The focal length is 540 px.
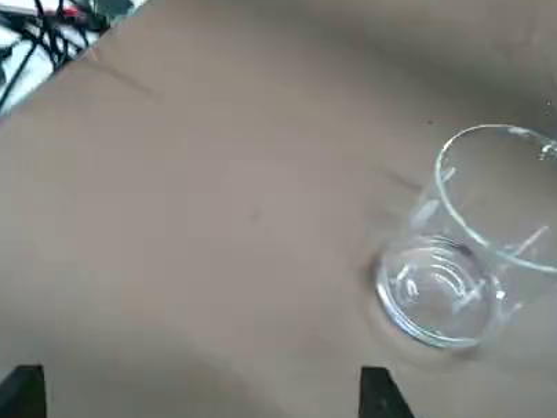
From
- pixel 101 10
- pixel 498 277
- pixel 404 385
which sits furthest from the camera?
pixel 101 10

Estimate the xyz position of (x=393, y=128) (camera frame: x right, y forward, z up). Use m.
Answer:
(0.098, 0.468, 0.069)

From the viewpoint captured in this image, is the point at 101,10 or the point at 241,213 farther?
the point at 101,10

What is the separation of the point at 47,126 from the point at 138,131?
0.235ft

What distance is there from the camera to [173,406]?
1.006ft

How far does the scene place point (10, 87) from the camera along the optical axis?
424mm

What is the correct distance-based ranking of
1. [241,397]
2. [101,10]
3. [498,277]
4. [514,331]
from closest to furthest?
[498,277]
[241,397]
[514,331]
[101,10]

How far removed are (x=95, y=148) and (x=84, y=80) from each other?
78 millimetres

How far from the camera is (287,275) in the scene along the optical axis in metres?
0.369

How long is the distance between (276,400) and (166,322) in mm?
83

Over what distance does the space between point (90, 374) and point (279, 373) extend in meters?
0.113

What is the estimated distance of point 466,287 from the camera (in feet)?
1.080

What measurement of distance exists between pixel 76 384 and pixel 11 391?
0.665 feet

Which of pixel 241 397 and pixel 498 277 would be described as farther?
pixel 241 397

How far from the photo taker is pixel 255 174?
1.363ft

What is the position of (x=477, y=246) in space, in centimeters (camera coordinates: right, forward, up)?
(10.0, 28.0, -1.9)

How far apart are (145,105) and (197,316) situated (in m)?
0.192

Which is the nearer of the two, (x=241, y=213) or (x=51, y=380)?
(x=51, y=380)

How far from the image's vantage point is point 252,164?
1.379 ft

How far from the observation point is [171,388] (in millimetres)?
313

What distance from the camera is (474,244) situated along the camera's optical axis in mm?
281

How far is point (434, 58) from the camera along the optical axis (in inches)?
21.00

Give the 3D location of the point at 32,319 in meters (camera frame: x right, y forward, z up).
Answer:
(-0.153, 0.321, -0.069)
